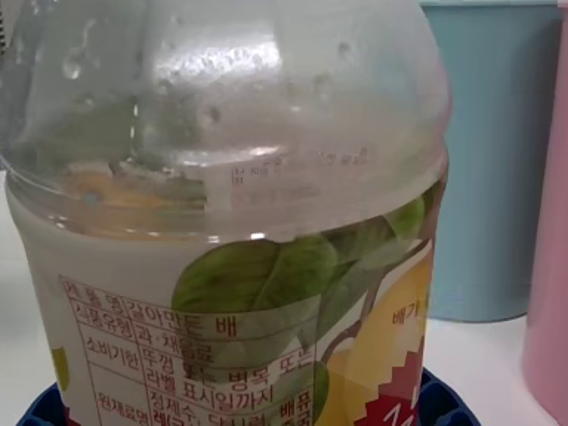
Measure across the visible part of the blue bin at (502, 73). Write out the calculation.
True size ≈ 21.7 cm
Edges: (492, 0), (492, 320)
Size in pixels = 320 − 0 = 320 px
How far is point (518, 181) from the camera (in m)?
0.376
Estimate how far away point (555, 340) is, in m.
0.314
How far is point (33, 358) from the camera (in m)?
0.385
